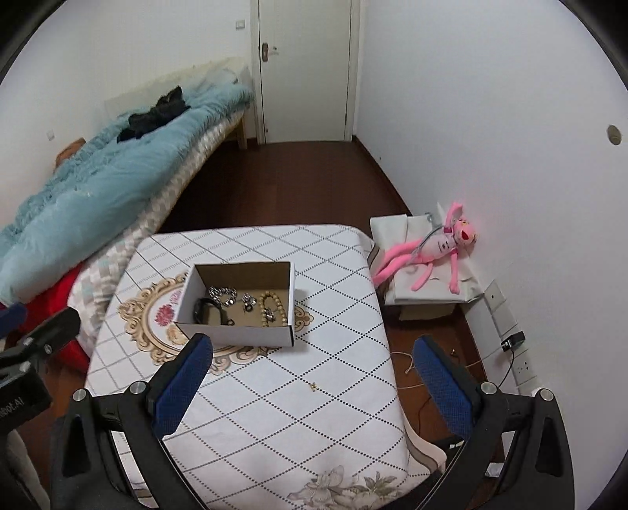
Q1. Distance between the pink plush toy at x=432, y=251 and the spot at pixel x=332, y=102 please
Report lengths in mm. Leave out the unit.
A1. 1811

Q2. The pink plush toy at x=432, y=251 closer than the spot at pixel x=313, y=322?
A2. No

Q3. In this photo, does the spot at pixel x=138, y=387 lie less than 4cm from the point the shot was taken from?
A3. No

